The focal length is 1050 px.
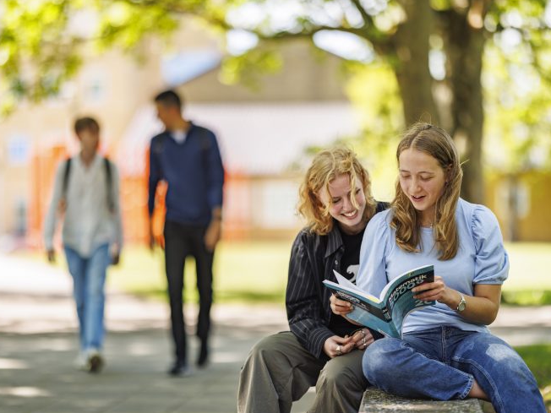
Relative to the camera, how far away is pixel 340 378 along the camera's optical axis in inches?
175

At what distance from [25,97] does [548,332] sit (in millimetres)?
9072

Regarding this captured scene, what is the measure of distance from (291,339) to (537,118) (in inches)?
621

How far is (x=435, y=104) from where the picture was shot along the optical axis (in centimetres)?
1443

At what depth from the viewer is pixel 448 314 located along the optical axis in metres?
4.46

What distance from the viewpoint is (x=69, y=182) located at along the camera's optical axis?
917 cm

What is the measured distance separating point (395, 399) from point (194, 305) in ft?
38.0

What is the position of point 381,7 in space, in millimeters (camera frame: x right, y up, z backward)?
(1606, 3020, -15867)

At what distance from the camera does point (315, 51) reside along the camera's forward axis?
17.2 m

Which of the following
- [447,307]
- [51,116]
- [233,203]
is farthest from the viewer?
[51,116]

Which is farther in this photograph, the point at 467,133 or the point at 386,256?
the point at 467,133

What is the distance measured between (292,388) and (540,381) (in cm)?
286

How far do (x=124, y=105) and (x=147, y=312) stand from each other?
38.5 metres

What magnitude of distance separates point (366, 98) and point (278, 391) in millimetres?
18388

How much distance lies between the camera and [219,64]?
173 feet

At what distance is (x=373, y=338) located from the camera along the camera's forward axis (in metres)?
4.72

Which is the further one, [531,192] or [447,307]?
[531,192]

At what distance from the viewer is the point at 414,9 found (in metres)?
14.0

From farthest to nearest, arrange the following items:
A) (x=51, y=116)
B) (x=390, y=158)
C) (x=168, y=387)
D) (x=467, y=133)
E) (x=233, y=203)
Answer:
1. (x=51, y=116)
2. (x=233, y=203)
3. (x=390, y=158)
4. (x=467, y=133)
5. (x=168, y=387)

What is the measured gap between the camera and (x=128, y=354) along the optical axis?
33.0 ft

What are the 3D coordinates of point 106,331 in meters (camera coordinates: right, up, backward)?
(-1.99, -1.47, -12.28)

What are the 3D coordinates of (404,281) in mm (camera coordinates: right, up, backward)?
(491, -287, -3990)

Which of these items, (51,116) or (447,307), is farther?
(51,116)
